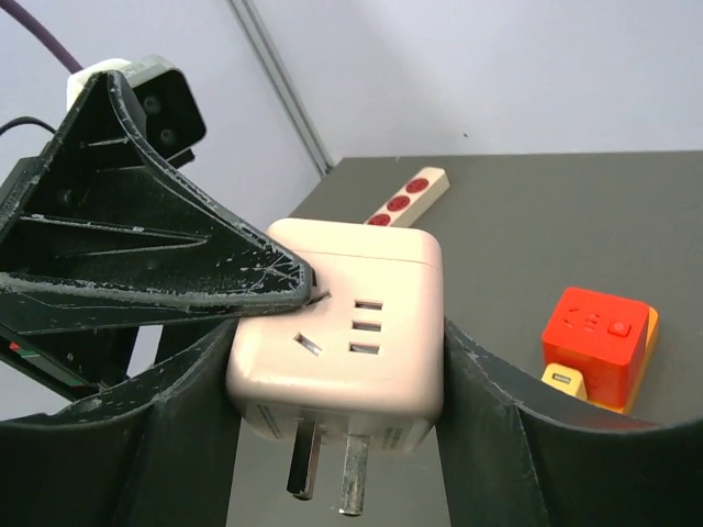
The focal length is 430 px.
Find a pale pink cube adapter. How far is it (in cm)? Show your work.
Pixel: (341, 370)
Edges: (229, 358), (442, 377)
Size in the image = √((442 - 229)² + (377 - 358)²) = 214 px
Physical size ≈ 5.4 cm
Distance from the camera = focal length · physical size / size in the image = 430 · 5.4 / 214 = 10.9 cm
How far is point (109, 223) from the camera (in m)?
0.125
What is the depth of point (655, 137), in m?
0.543
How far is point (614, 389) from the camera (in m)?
0.308
